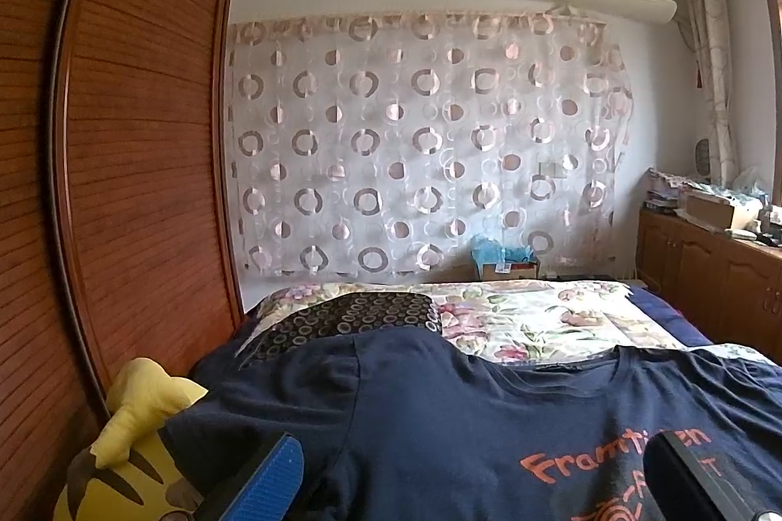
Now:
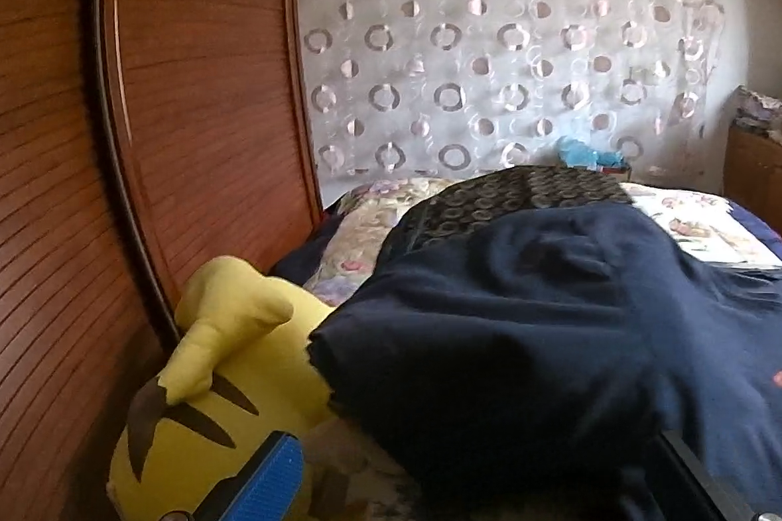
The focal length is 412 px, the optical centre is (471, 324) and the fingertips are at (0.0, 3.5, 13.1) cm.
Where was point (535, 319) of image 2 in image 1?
[287, 419]
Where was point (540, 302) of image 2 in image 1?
[296, 407]
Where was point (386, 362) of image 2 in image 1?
[196, 445]
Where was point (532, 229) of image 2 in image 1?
[321, 352]
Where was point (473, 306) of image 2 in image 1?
[257, 409]
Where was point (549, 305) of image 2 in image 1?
[299, 409]
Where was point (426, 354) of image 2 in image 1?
[213, 437]
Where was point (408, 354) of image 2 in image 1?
[205, 436]
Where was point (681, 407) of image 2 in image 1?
[355, 478]
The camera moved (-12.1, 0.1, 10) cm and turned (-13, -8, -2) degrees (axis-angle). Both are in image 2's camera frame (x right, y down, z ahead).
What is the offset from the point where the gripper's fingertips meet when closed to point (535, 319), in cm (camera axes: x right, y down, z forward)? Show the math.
In image 1: (287, 419)
Lens distortion: too large to triangulate
Depth ≈ 18.2 cm
Right of the camera = (x - centre x) * depth / focal length = (535 - 471) * 18.2 / 412 = 2.8 cm
Down from the camera = (y - centre y) * depth / focal length = (319 - 324) * 18.2 / 412 = -0.2 cm
From the fingertips = (right, down, depth) - fingertips = (2.8, -0.2, 18.2) - (0.0, 3.5, 13.1) = (2.8, -3.7, 5.1) cm
Would the fingertips close on that exact spot? no
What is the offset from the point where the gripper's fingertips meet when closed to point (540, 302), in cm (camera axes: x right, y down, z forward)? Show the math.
In image 1: (296, 407)
Lens distortion: too large to triangulate
Depth ≈ 19.4 cm
Right of the camera = (x - centre x) * depth / focal length = (540 - 471) * 19.4 / 412 = 3.2 cm
Down from the camera = (y - centre y) * depth / focal length = (302 - 324) * 19.4 / 412 = -1.0 cm
From the fingertips = (right, down, depth) - fingertips = (3.2, -1.0, 19.4) - (0.0, 3.5, 13.1) = (3.2, -4.5, 6.3) cm
Would the fingertips close on that exact spot? no
